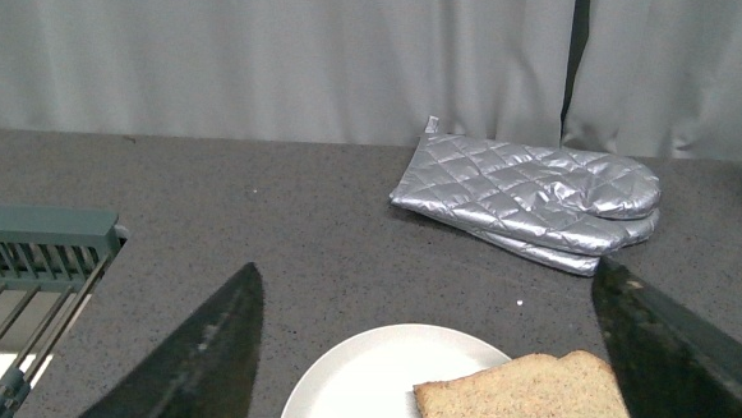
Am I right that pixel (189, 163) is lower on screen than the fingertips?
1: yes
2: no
2
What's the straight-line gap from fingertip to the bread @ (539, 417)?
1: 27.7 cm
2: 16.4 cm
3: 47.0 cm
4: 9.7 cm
1
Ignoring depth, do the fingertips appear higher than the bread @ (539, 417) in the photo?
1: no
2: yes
2
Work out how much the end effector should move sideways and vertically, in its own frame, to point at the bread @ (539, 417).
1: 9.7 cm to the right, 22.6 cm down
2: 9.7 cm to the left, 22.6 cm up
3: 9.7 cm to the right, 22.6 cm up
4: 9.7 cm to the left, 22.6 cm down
1
